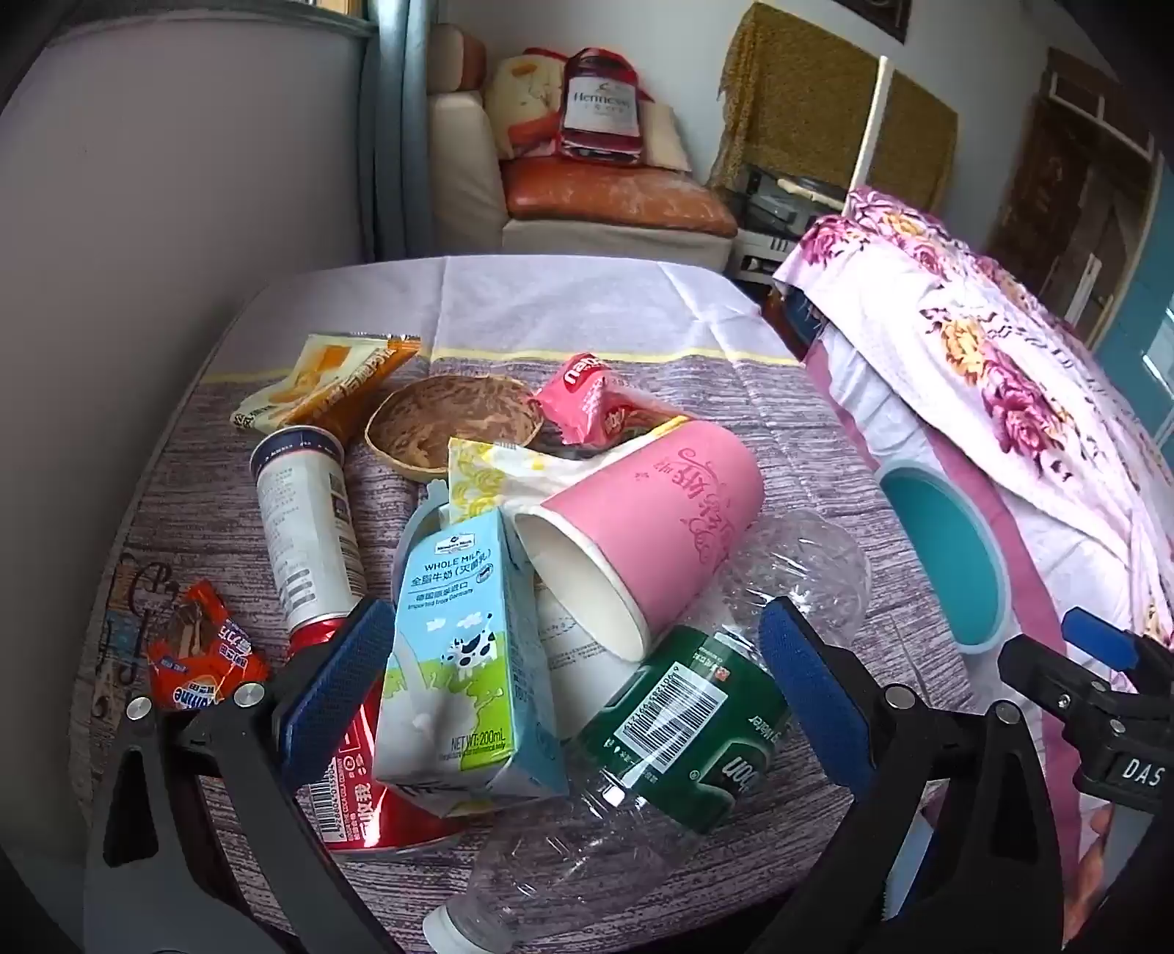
the tall paper cup aperture needed: 0.058 m.
max dimension of the tall paper cup: 0.100 m.
the tall paper cup range from camera: 0.140 m.
